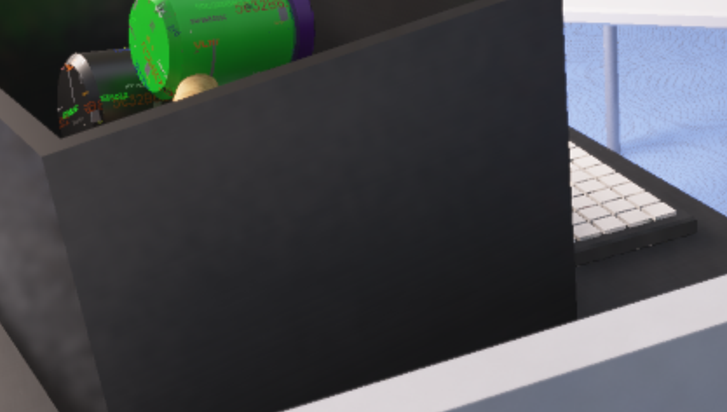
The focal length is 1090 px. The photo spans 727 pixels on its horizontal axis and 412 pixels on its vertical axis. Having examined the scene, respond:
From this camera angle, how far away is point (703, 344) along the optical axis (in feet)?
1.04

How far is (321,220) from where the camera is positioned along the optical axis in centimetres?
56.7

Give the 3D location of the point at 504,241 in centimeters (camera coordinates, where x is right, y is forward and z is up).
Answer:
(8.0, 64.4, -2.0)

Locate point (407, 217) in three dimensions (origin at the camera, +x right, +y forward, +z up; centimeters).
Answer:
(2.3, 59.8, -0.6)

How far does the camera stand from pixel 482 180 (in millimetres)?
619

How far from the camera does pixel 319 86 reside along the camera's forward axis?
54.0 cm

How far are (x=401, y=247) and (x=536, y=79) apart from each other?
0.12 meters

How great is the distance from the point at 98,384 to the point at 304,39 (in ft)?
0.90

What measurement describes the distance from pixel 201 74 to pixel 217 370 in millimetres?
195

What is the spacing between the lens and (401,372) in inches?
24.92

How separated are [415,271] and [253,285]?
103 millimetres

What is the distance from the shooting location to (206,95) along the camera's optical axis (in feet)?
1.69

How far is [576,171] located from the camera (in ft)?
2.81

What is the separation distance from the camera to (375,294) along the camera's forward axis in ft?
1.98

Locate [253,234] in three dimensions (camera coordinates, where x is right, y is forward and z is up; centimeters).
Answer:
(-5.5, 54.6, -1.4)

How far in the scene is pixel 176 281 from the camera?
0.53 metres
